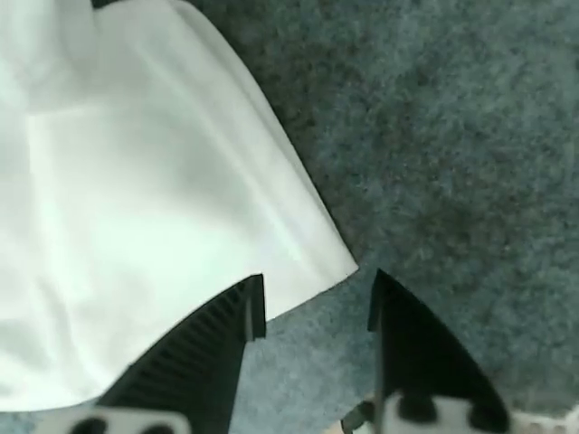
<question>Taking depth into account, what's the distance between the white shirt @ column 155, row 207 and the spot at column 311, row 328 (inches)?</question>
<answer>3.0 inches</answer>
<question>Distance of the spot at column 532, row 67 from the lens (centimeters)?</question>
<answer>12.4 centimeters</answer>
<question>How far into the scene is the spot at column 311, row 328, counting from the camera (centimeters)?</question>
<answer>16.1 centimeters</answer>
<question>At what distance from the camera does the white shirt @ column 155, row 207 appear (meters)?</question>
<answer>0.140 meters</answer>
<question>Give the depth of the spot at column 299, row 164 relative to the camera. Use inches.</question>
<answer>5.3 inches</answer>
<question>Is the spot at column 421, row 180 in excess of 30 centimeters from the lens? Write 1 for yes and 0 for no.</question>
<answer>0</answer>
